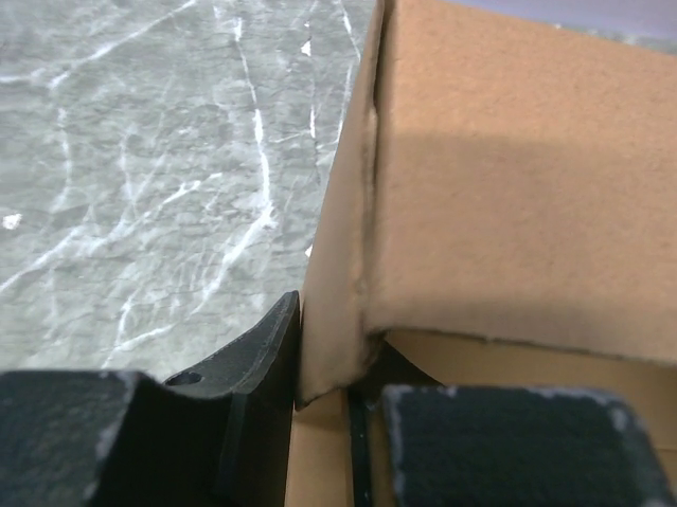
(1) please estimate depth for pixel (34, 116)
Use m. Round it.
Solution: 0.27 m
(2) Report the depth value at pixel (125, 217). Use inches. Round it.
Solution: 10 in
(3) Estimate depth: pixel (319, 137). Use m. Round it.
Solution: 0.31 m
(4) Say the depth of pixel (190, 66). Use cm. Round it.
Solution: 32 cm
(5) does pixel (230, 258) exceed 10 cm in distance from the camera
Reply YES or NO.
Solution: YES
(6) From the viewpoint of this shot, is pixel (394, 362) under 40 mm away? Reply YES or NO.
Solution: NO
